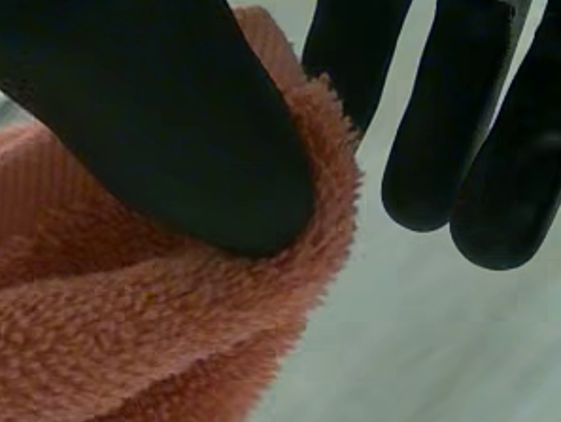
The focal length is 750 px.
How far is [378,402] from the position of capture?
0.636 meters

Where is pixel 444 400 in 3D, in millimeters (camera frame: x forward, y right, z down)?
(615, 140, 162)

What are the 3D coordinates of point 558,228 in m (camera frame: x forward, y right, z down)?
(0.632, 0.244, 0.014)

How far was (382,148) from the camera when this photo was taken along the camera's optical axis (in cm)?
72.3

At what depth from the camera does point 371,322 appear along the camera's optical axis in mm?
665

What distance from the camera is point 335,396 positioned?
2.137 feet

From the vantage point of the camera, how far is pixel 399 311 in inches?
25.92

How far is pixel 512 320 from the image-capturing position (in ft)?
2.027

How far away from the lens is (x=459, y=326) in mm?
633

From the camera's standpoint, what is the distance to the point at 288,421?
65.9 cm

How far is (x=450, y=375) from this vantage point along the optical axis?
2.037 ft

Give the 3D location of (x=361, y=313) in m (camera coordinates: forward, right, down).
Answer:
(0.671, 0.074, 0.093)
